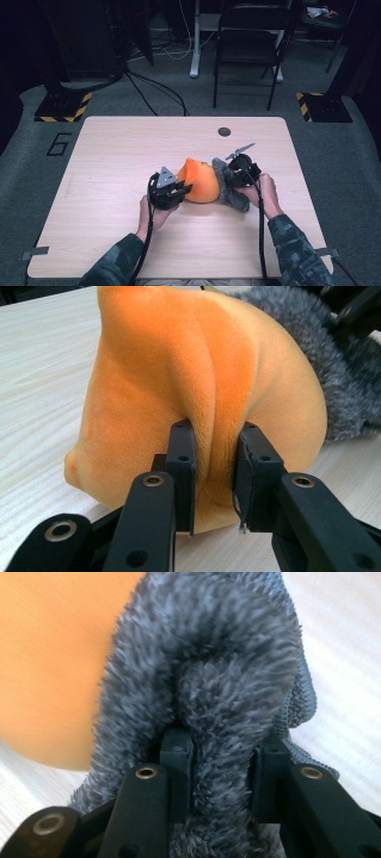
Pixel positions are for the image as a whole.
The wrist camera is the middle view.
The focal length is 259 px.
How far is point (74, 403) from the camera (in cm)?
22.4
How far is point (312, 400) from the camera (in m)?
0.118
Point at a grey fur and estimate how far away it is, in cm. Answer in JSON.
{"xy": [355, 376], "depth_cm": 16.9}
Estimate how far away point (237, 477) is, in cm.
9.4
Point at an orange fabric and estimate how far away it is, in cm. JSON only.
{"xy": [214, 434], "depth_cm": 9.7}
